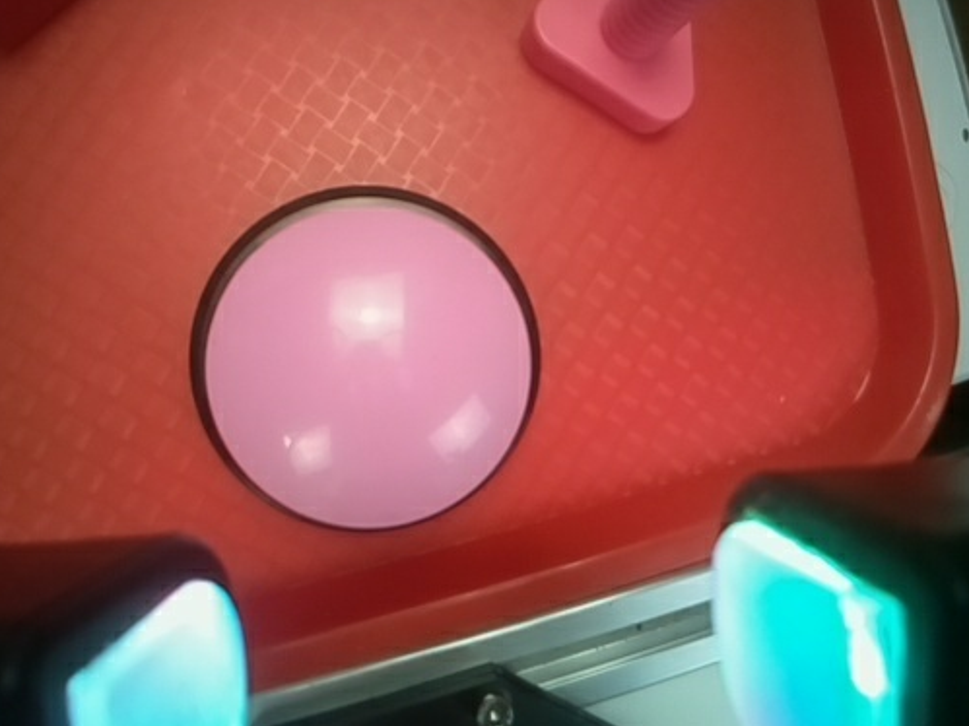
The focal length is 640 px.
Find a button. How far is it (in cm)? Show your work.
Location: (367, 362)
Edge pixels: (228, 256), (501, 461)
Apparent size = sqrt((501 - 228)**2 + (461 - 256)**2) = 341 px
True size ~ 7.5 cm
Depth = focal length * true size / apparent size = 640 * 7.5 / 341 = 14.1 cm
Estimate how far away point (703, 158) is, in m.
0.183
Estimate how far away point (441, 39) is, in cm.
16.9
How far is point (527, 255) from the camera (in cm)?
17.4
